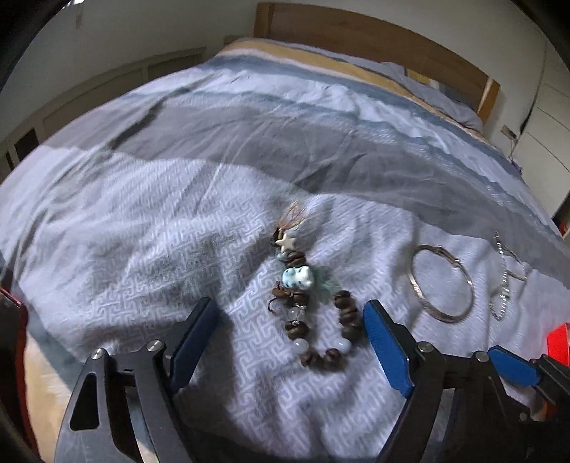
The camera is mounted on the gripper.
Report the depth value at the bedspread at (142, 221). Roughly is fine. ~0.13m
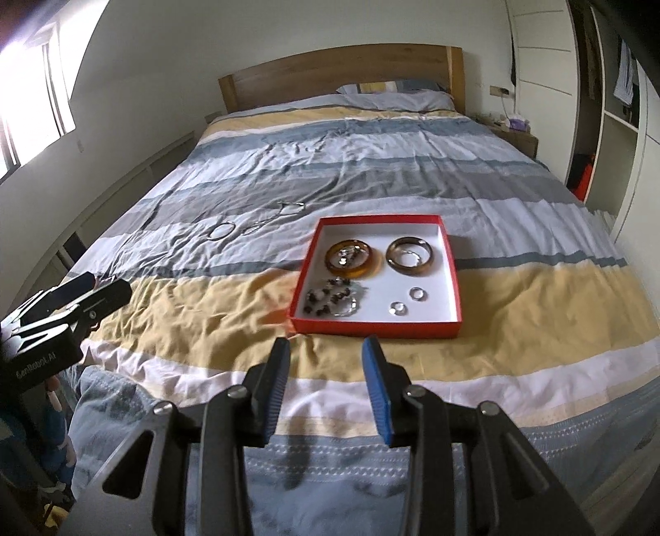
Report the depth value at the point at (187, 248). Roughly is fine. ~0.50m
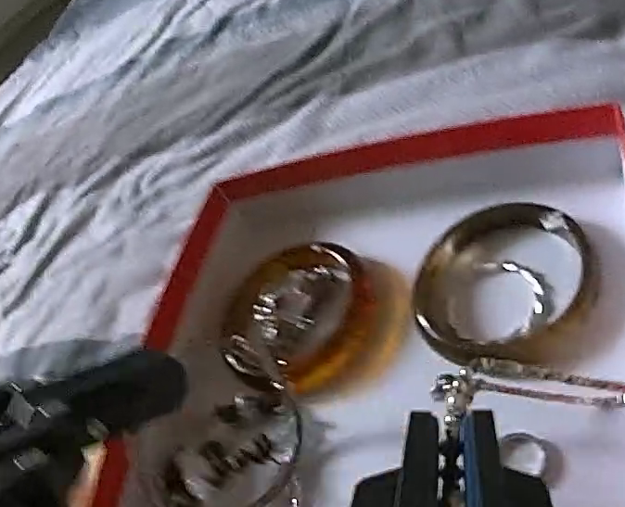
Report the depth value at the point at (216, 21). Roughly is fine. ~0.64m
